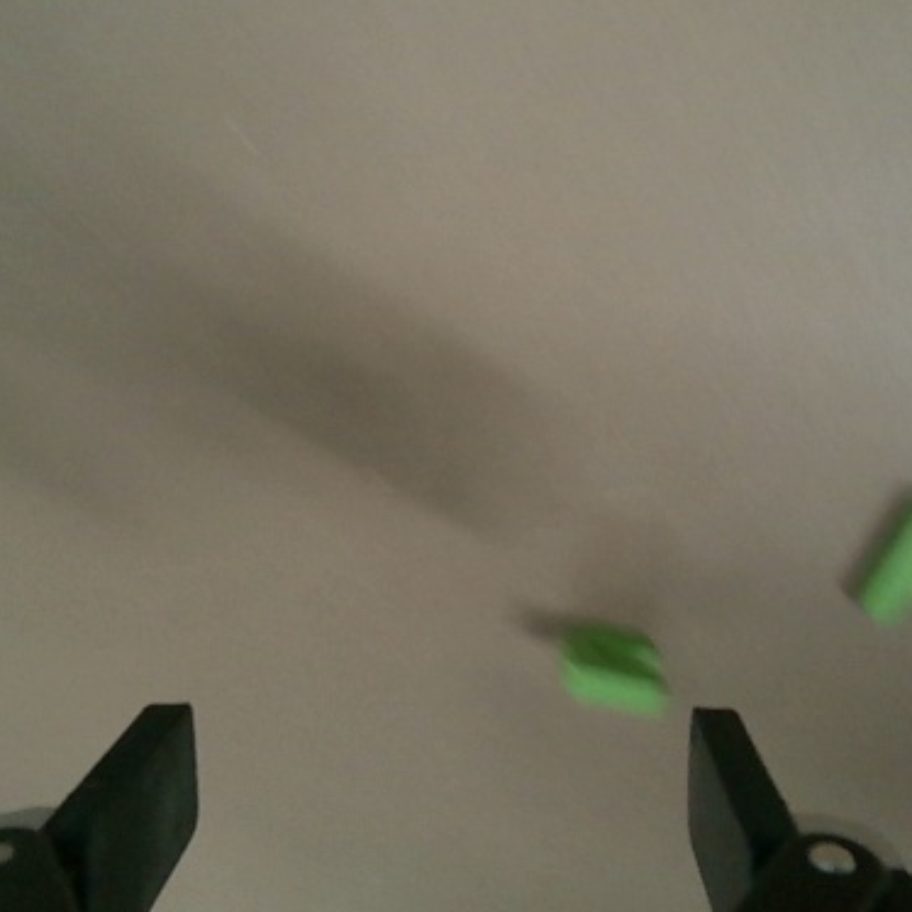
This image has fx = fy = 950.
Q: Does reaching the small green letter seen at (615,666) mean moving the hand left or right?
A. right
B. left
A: A
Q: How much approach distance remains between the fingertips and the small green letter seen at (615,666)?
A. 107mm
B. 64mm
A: B
